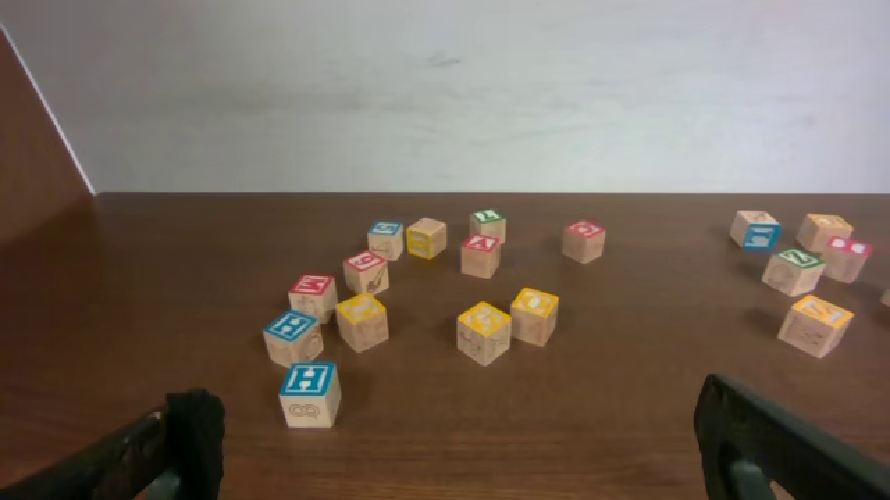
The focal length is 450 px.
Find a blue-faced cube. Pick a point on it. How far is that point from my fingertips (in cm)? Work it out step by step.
Where the fingertips would meet: at (441, 410), depth: about 9.5 cm
Blue-faced cube: at (292, 334), depth: about 33.6 cm
Ahead = object depth - fingertip depth = 33.6 - 9.5 = 24.1 cm
Right of the fingertips: about -11.3 cm
Down from the fingertips: about 2.8 cm
Distance = sqrt(ahead^2 + right^2 + down^2) = sqrt(24.1^2 + (-11.3)^2 + 2.8^2) = 26.8 cm
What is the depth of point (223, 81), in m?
0.574
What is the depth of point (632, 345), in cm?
36.0
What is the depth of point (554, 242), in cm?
50.8
